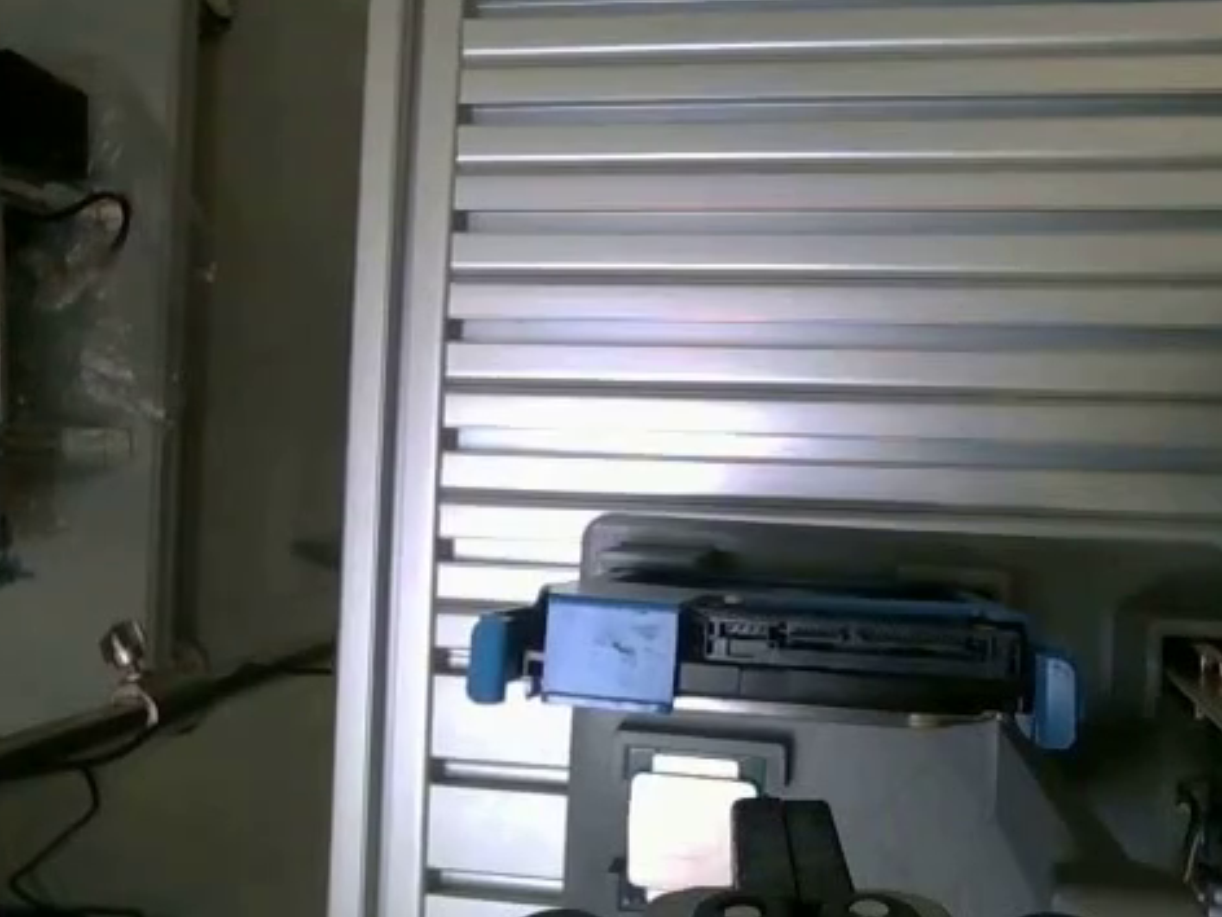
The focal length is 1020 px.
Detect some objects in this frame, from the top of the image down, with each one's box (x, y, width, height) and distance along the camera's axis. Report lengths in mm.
1. black electronic device: [466, 557, 606, 158], 198 mm
2. metal mechanical part: [98, 619, 63, 109], 1165 mm

